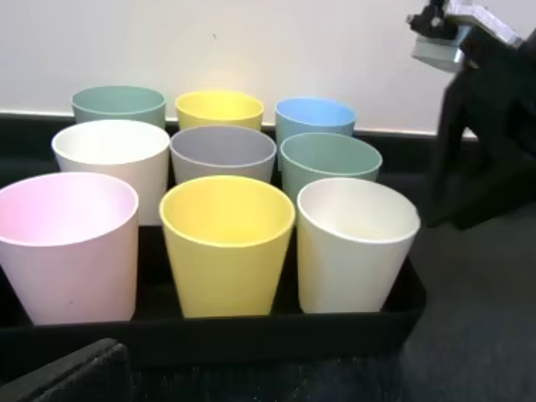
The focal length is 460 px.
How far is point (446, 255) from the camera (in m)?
0.403
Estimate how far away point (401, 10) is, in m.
0.434
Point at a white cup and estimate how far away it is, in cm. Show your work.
Pixel: (358, 220)
Edges: (357, 179), (360, 310)
Span in the image = √((360 - 357)² + (310 - 179)²) = 131 px
Real span ≈ 8.4 cm
Depth = focal length × real span / span in the image = 460 × 8.4 / 131 = 29.5 cm
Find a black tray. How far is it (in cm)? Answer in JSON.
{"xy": [168, 341], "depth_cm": 25.7}
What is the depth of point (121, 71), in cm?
43.1
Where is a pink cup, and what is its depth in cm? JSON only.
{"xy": [57, 221], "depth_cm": 26.7}
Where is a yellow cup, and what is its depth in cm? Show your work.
Pixel: (225, 211)
Edges: (226, 175), (231, 315)
Span in the image = √((231 - 226)² + (315 - 175)²) = 140 px
Real span ≈ 8.4 cm
Depth = focal length × real span / span in the image = 460 × 8.4 / 140 = 27.6 cm
